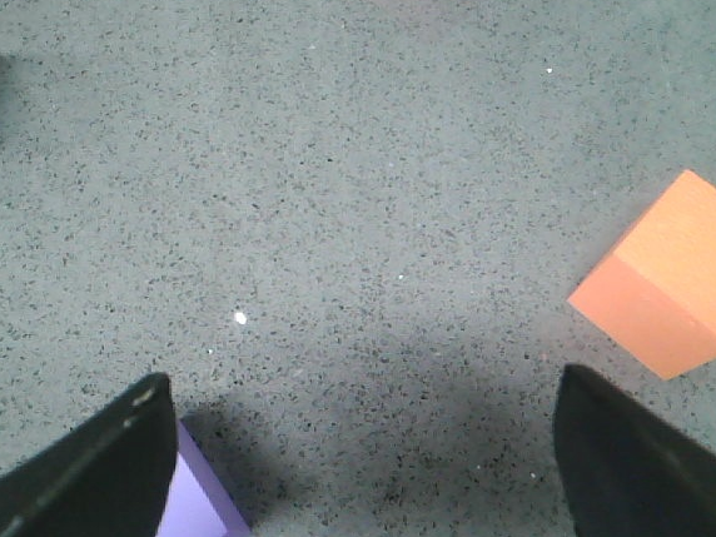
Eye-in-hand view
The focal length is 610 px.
ok so the spot at pixel [481, 441] and the spot at pixel [167, 34], which one is further away from the camera in this shot
The spot at pixel [167, 34]
Estimate the camera's range to the spot at pixel [659, 135]. Use cm. No need to be exact.
36 cm
So is the spot at pixel [687, 492] further from the camera than 5 cm, would you say? (Y/N)
Y
How far from the camera would you say the spot at pixel [386, 349] is, in cm? No need to be exact.
31 cm
